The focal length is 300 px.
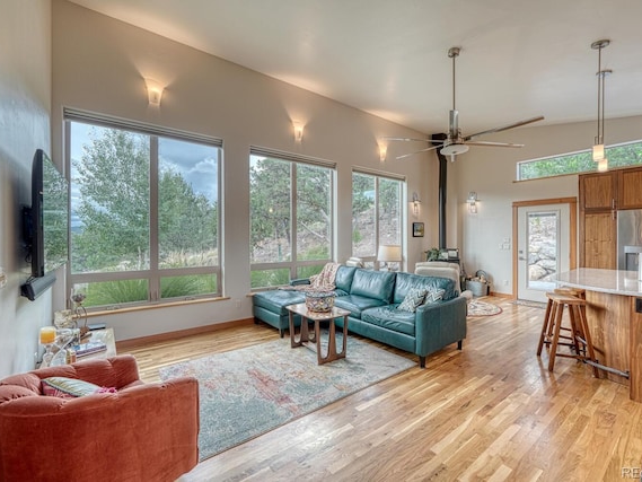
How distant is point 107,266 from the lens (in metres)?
3.83

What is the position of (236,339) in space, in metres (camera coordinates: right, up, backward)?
(-1.12, -1.31, -4.11)

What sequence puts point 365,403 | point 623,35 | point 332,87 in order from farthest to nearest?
point 332,87 → point 623,35 → point 365,403

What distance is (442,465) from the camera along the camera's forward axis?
180 centimetres

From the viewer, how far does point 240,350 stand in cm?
369

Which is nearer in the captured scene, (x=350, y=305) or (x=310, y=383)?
(x=310, y=383)

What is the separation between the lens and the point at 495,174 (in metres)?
7.01

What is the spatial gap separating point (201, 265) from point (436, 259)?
5179 millimetres

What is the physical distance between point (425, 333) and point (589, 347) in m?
1.58

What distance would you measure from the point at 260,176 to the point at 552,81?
475 cm

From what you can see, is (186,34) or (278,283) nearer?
(186,34)

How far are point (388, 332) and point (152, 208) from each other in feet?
11.1

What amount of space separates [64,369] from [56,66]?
345cm

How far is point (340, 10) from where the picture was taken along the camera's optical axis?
129 inches

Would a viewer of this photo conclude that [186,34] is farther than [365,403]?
Yes

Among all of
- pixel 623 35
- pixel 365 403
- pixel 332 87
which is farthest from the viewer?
pixel 332 87

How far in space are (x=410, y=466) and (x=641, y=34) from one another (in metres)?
5.00

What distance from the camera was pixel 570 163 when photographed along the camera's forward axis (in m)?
5.94

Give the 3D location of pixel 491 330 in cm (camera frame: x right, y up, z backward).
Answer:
(251, -131, -436)

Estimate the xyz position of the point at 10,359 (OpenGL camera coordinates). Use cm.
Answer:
(-184, -70, -188)

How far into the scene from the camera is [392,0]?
3.10 metres

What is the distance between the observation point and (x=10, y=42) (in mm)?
1973

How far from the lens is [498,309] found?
5.51 metres
